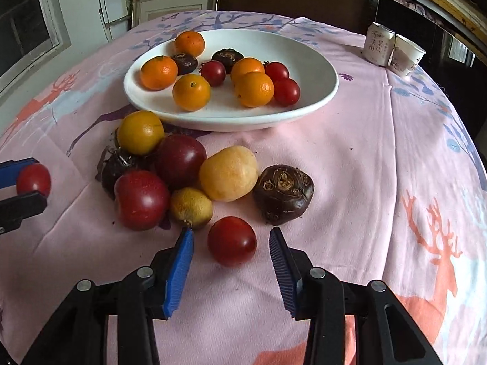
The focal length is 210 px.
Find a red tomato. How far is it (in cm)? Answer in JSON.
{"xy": [231, 238], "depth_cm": 11.5}
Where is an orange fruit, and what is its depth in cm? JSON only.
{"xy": [159, 72], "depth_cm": 20.8}
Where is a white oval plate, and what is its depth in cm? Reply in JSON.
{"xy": [310, 69], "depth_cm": 24.0}
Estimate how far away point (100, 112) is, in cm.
22.8
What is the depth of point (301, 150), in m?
0.18
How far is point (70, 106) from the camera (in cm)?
24.6
